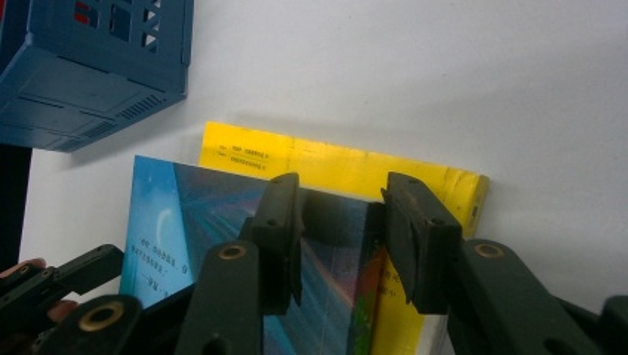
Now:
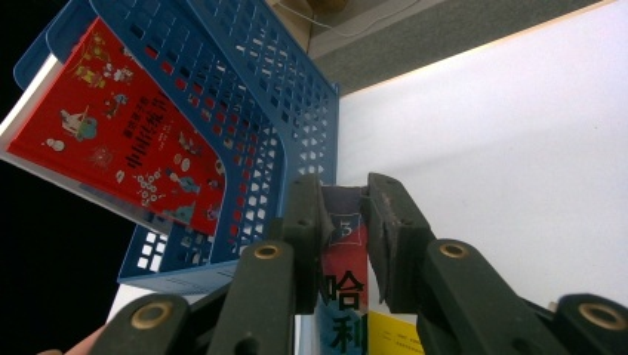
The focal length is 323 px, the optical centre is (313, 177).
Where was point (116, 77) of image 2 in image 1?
out of view
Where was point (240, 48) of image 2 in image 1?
out of view
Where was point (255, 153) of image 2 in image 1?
out of view
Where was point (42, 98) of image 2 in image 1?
out of view
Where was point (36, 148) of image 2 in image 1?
out of view
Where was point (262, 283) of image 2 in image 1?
on the gripper
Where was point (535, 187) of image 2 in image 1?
out of view
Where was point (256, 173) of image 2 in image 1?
out of view
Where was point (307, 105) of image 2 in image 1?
out of view
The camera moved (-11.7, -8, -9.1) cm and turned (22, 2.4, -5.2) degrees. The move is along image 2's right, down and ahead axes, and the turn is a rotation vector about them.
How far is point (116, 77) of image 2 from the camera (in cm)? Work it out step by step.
Match in image 1: out of view, so can't triangulate
Depth ≈ 33.6 cm
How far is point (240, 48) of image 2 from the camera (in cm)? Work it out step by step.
Match in image 1: out of view, so can't triangulate
Depth ≈ 28.9 cm
